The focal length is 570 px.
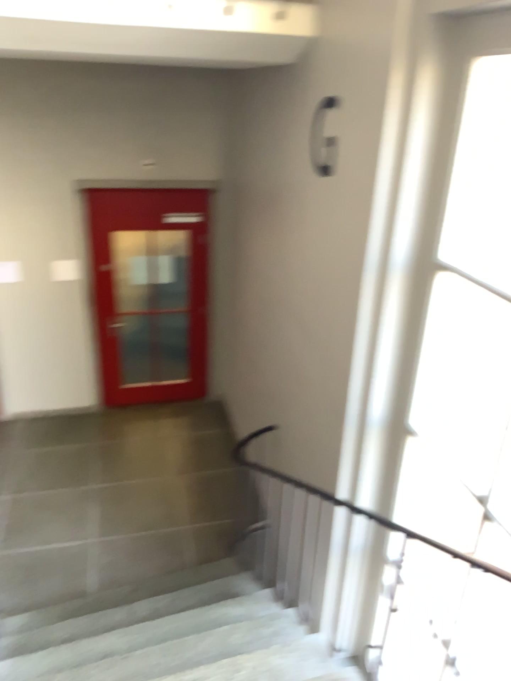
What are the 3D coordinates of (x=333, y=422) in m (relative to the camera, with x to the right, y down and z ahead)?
(0.43, 0.47, 3.21)

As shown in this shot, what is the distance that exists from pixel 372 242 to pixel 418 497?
1213 millimetres

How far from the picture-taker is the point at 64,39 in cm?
278

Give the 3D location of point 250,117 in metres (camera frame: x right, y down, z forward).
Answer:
(-0.05, -1.77, 4.58)

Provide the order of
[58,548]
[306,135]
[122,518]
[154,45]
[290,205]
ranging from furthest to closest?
[122,518] → [58,548] → [290,205] → [306,135] → [154,45]

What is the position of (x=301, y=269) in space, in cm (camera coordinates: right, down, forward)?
(28, -44, 360)

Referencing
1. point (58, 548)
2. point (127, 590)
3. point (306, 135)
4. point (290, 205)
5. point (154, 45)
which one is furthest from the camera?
point (58, 548)

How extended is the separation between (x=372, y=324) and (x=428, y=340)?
0.89 ft

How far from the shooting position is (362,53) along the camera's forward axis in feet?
8.43

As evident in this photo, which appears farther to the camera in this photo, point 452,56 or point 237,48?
point 237,48

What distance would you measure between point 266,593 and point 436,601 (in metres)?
1.41

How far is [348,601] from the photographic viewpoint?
3.48 metres

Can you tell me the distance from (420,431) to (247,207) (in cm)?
263

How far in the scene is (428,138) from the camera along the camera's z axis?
8.01ft

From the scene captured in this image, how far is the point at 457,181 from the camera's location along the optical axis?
2418 millimetres

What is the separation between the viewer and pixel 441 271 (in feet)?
8.36

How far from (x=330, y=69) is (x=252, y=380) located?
2655 millimetres

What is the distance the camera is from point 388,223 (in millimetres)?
2596

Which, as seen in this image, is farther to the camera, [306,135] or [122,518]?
[122,518]

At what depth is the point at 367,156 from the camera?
8.54 feet

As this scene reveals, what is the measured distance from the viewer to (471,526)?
2.33 meters

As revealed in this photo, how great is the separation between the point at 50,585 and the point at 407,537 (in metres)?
2.94

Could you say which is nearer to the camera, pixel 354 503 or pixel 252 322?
pixel 354 503
